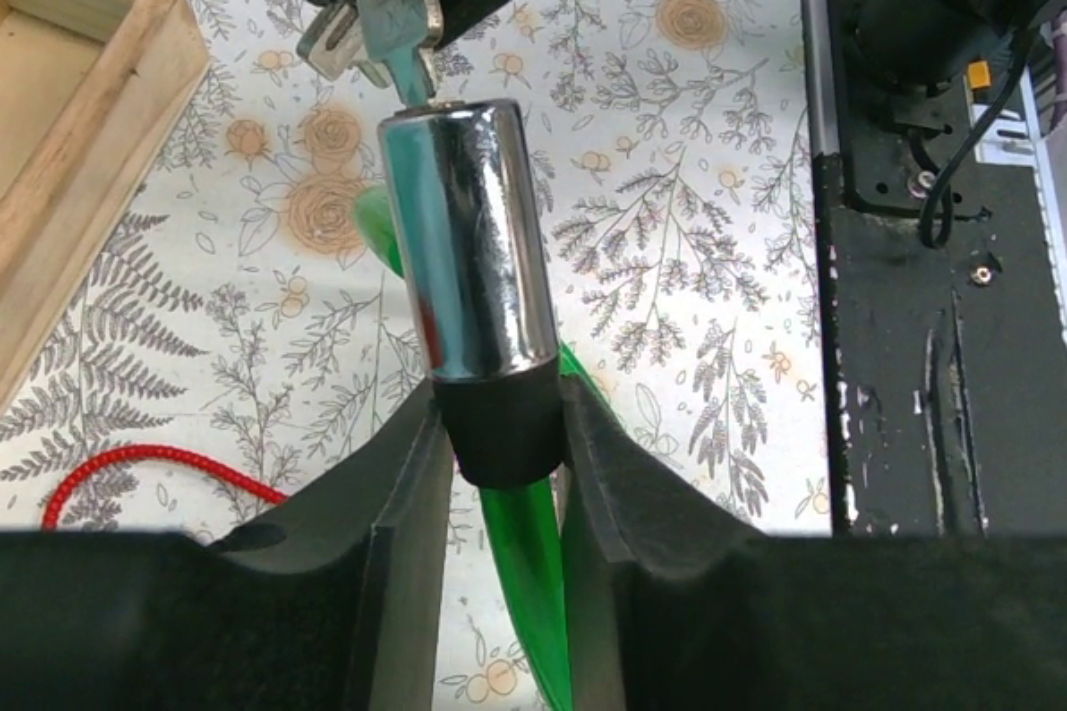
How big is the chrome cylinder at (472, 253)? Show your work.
Actual span ≈ 3.9 cm
Opposite edges: (446, 105), (495, 378)
Span in pixels = √((495 - 446)² + (378 - 105)²) = 277 px
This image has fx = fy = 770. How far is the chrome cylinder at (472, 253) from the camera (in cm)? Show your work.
Depth = focal length · actual span / span in pixels = 770 · 3.9 / 277 = 10.8 cm
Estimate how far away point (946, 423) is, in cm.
35.4
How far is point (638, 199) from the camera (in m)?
0.376
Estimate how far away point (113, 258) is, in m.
0.336
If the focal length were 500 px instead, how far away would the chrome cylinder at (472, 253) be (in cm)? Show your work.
Depth = focal length · actual span / span in pixels = 500 · 3.9 / 277 = 7.0 cm
